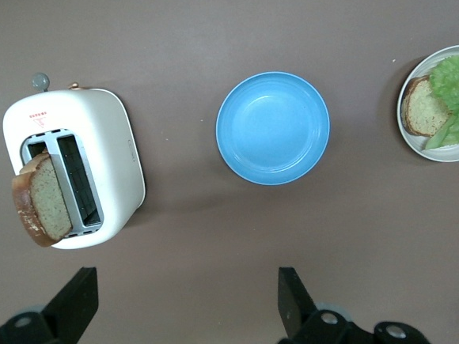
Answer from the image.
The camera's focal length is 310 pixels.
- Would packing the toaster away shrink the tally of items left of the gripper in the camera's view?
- Yes
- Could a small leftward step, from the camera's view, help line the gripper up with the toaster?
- Yes
